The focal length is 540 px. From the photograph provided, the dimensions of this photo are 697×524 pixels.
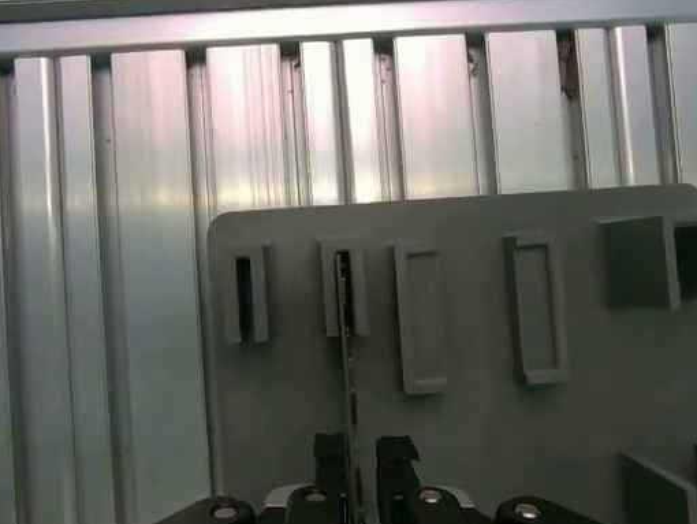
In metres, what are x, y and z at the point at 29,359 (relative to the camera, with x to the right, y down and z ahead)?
(-0.131, 0.040, 0.216)

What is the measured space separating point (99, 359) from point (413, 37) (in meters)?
0.188

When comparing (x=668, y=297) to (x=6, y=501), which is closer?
(x=668, y=297)

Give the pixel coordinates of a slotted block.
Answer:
(327,307)

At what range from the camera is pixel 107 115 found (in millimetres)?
222

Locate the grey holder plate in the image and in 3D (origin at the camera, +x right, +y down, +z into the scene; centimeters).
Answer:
(477, 459), at (5.1, 7.9, 22.0)

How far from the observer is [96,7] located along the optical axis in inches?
8.64

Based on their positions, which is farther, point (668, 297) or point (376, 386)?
point (376, 386)

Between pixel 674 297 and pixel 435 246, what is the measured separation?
3.25 inches

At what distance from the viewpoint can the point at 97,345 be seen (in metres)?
0.218

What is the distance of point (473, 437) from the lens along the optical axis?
0.220 m

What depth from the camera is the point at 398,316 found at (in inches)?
8.48

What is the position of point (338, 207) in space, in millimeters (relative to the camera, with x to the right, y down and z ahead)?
(-4, -22, 217)

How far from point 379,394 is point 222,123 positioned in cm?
12.8

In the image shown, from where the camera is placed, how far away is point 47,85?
0.712ft

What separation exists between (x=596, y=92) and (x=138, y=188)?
19.9cm

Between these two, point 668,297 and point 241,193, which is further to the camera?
point 241,193

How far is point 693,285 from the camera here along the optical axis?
0.730 feet

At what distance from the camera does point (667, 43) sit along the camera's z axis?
237mm
